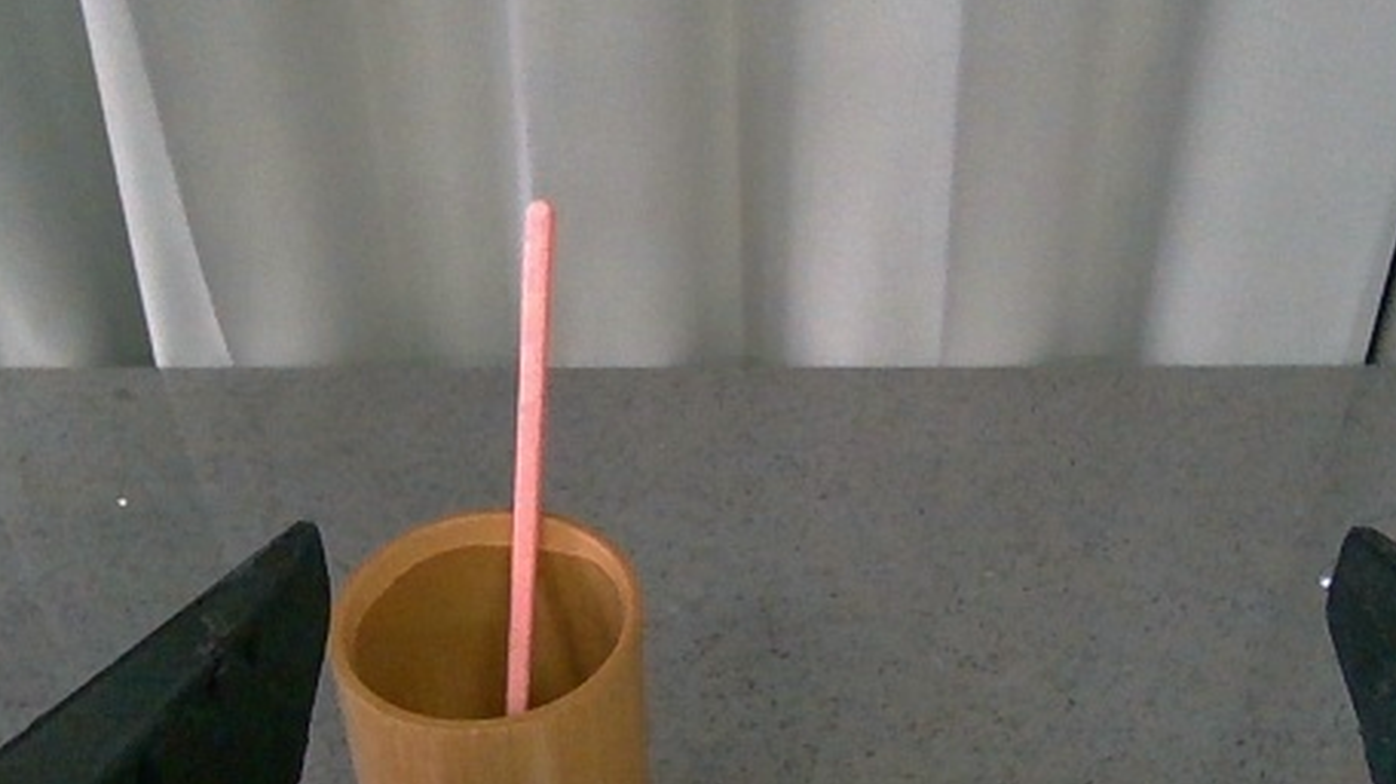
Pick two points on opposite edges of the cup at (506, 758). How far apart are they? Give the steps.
Actual size ≈ 7.7 cm
Endpoints: (354, 765), (648, 753)
Apparent size = √((648 - 354)² + (765 - 753)²) = 294 px
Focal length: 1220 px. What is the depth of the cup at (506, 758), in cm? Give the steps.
Distance = focal length · actual size / apparent size = 1220 · 7.7 / 294 = 32.0 cm
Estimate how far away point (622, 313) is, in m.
0.646
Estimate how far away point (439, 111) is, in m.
0.621
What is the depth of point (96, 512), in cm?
55.6
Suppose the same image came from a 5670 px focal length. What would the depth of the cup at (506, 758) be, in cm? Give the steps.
Distance = focal length · actual size / apparent size = 5670 · 7.7 / 294 = 148.5 cm
